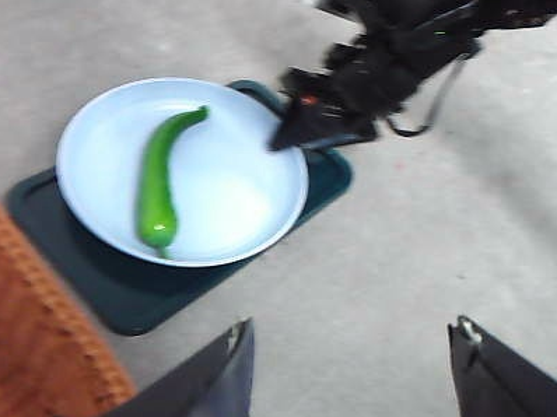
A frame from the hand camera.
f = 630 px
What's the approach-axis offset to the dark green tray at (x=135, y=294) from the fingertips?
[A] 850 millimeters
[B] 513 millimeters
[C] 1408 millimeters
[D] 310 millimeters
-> D
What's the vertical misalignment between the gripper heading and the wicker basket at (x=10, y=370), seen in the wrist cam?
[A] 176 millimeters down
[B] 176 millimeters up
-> A
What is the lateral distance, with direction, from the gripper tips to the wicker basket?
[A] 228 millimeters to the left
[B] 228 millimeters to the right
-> A
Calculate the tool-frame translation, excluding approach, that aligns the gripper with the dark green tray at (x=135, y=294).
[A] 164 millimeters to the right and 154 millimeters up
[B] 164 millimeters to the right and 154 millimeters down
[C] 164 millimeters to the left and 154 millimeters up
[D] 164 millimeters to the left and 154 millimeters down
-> D
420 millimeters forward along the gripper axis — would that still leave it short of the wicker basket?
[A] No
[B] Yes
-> A
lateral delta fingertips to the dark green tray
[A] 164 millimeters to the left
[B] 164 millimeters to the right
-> A
